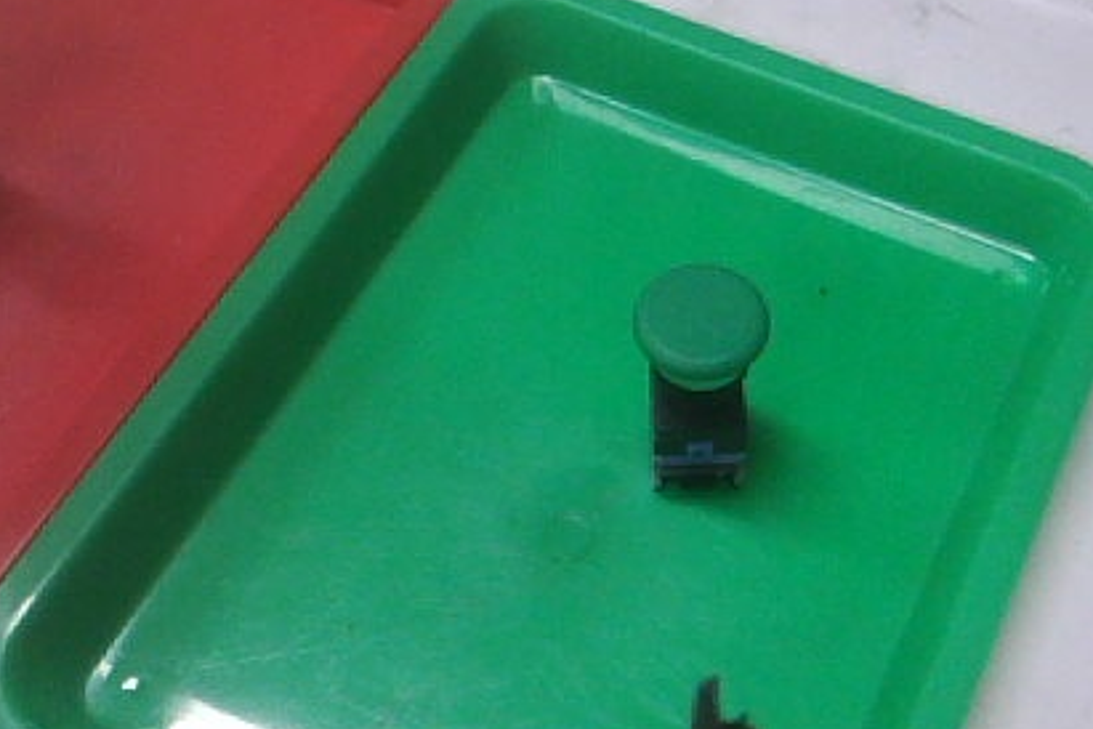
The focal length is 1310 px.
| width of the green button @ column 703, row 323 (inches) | 1.4 |
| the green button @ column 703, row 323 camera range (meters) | 0.361 |
